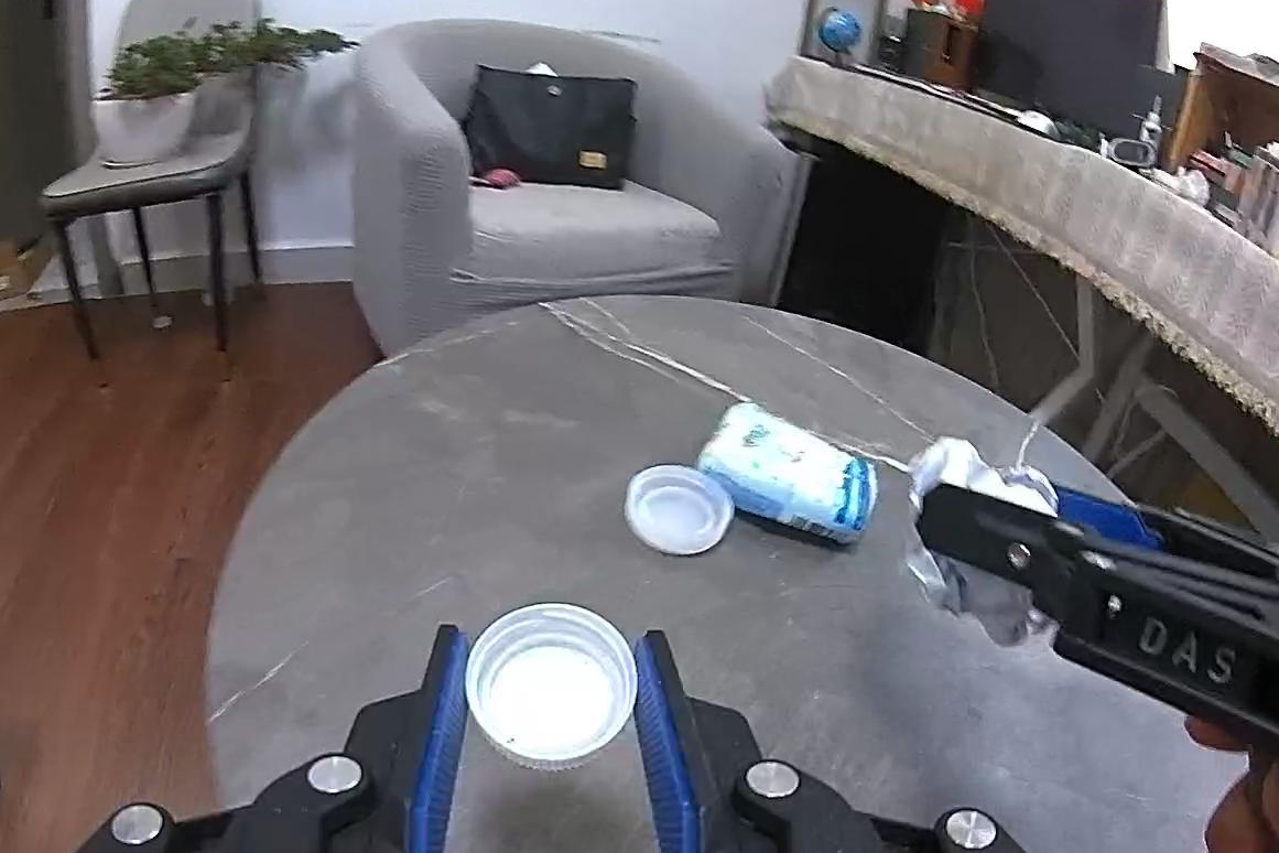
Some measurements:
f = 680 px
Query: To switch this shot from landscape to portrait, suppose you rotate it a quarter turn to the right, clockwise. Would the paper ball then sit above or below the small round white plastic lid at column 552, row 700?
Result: below
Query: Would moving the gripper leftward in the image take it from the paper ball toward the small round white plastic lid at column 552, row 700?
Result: yes
